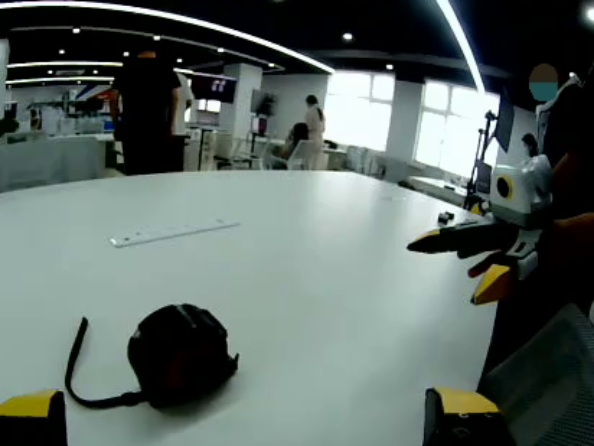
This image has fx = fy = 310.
- the spot at pixel [329, 427]-the spot at pixel [110, 283] closer to camera: the spot at pixel [329, 427]
- the tape measure seen at [179, 352] distance from lens: 19.8 cm
- distance camera to the spot at pixel [260, 81]: 664.4 cm
- depth to the spot at pixel [38, 210]: 55.1 cm
